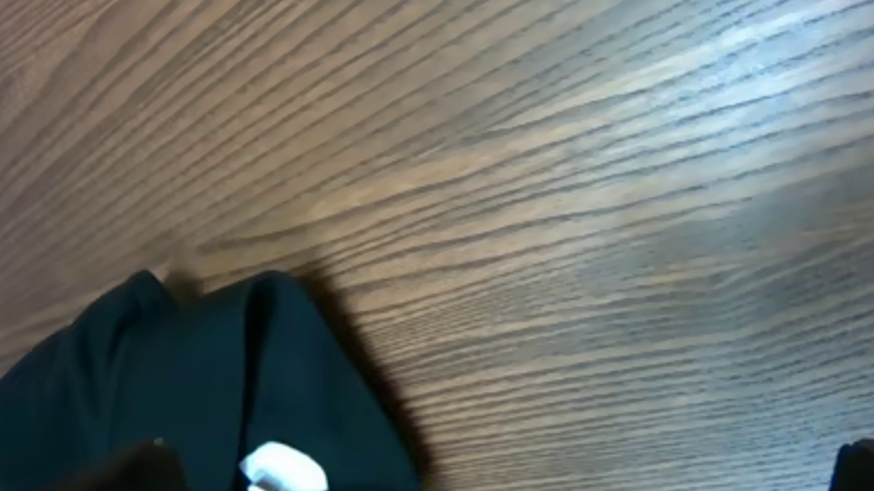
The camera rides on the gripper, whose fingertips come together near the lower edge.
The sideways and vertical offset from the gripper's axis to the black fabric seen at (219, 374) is 0.112m left and 0.095m down.
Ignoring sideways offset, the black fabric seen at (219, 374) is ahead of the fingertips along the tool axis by 0.147m.
